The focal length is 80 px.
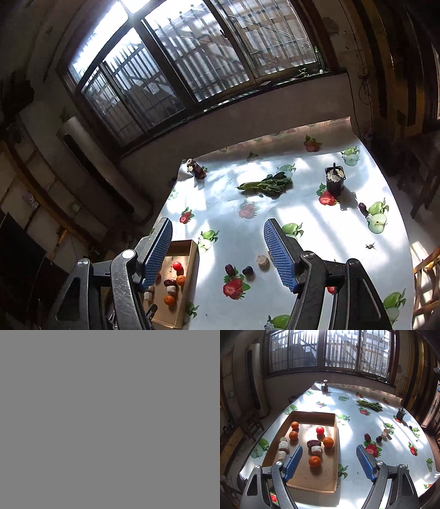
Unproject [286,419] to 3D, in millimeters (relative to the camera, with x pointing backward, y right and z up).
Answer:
(-321, -180, 15)

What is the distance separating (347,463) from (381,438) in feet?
0.583

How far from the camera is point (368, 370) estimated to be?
1.135m

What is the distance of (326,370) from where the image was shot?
1165 millimetres

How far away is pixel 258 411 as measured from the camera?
1359 mm

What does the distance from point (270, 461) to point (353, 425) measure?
355mm

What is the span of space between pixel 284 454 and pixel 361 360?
1.553 meters

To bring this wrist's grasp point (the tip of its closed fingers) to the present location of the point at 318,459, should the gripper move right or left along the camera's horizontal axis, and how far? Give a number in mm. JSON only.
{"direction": "left", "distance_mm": 31}

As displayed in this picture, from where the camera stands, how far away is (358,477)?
0.196 m

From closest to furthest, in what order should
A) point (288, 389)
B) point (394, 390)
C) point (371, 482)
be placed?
point (371, 482), point (394, 390), point (288, 389)

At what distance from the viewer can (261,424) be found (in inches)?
47.46

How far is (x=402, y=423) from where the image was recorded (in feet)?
1.336

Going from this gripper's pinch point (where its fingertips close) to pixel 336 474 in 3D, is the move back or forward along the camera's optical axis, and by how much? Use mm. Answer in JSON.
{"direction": "forward", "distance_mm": 44}

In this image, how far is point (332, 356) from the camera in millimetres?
1103

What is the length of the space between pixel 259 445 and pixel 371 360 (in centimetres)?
167.5

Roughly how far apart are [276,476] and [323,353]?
1590mm

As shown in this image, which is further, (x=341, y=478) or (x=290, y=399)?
(x=290, y=399)

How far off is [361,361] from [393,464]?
1.473m

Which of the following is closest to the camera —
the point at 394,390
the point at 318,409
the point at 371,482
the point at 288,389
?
the point at 371,482

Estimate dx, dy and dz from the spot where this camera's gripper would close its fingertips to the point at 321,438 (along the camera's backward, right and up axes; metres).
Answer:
(-0.169, -0.028, -0.021)

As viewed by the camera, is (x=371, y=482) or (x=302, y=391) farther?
(x=302, y=391)

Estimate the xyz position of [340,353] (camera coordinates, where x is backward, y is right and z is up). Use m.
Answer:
(-1.057, 0.171, 1.147)

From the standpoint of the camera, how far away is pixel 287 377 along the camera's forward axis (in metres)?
1.279

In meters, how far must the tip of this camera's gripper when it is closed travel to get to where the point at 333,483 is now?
0.129

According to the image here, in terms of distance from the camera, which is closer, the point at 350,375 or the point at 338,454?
the point at 338,454

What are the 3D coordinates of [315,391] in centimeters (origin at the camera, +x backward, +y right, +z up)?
(-66.5, -12.0, 26.4)

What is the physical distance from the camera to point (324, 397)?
1.895 ft
